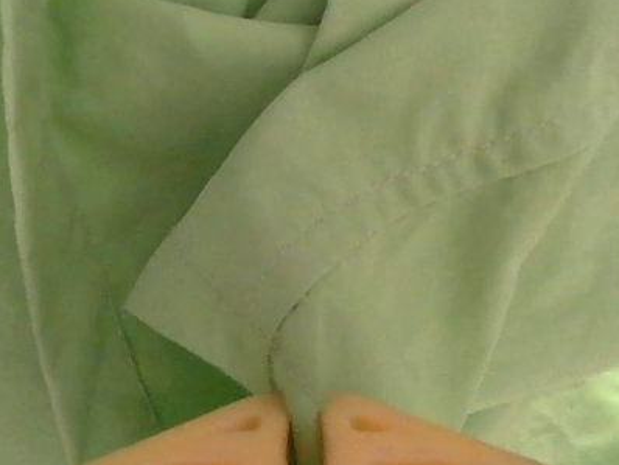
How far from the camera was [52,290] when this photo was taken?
111 millimetres

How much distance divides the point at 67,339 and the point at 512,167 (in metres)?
0.089

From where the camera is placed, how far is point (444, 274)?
11.8 centimetres

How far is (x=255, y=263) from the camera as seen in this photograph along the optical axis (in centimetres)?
10.2

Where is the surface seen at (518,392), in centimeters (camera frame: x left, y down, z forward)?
(-4.8, 3.6, 14.2)

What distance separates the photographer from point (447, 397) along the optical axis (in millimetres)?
123

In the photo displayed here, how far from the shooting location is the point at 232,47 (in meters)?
0.106

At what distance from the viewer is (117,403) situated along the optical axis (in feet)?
0.388

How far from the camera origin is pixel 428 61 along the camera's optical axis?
0.354 ft

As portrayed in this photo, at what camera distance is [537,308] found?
0.137 meters

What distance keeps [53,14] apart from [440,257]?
8.3cm

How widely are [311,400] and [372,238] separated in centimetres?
3.1

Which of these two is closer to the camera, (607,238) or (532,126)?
(532,126)

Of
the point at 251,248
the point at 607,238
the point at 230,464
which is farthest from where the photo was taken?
the point at 607,238

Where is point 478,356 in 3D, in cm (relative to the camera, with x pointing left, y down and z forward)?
(-3.4, 2.5, 12.4)

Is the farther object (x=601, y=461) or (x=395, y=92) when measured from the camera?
(x=601, y=461)

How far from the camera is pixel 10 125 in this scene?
0.104m

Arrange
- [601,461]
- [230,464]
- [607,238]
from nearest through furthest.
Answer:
[230,464], [607,238], [601,461]

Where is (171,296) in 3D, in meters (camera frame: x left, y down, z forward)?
(0.023, 0.011, 0.105)

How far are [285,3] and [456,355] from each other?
7.5 centimetres

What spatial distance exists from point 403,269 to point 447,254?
1.1 centimetres

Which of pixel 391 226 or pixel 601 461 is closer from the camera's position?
pixel 391 226

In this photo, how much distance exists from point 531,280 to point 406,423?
6.6cm
